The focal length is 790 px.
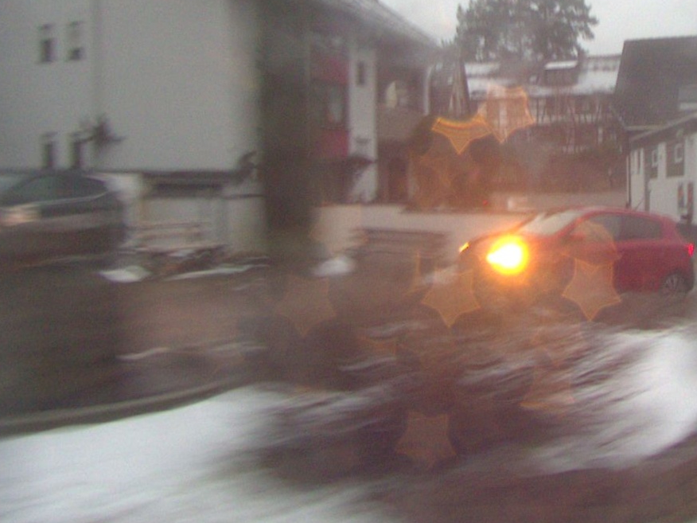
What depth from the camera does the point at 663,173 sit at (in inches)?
1115

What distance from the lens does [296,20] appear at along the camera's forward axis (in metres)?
6.74

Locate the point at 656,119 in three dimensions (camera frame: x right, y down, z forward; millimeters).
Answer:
(13944, -6163, 33898)

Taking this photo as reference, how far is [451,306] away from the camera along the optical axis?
4.47 metres

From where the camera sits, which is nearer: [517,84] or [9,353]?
[9,353]

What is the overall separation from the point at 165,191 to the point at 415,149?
19.8ft

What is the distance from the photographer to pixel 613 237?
1109 centimetres

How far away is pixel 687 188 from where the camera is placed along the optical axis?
23796 mm

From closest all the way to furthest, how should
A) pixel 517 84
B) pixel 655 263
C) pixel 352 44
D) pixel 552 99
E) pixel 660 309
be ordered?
pixel 660 309 < pixel 655 263 < pixel 352 44 < pixel 552 99 < pixel 517 84

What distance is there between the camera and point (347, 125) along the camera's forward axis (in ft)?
80.1

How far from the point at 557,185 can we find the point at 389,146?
24.4 metres

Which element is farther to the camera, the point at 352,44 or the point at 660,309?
the point at 352,44

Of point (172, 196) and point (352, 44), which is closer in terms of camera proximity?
point (172, 196)

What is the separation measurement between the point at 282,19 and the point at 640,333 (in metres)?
4.37

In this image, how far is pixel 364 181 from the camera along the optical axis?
25750mm

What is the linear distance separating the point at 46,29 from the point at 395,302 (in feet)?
69.9

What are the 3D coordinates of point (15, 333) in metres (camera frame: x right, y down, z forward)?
(-2.27, 0.46, 6.05)

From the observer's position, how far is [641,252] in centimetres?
1109

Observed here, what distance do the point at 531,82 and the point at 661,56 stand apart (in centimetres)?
3236

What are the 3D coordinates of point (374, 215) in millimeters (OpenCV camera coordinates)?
(541, -874, 15641)

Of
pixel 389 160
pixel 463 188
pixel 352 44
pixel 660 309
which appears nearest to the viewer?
pixel 660 309

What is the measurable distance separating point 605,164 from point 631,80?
801 inches

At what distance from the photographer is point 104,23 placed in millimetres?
21773
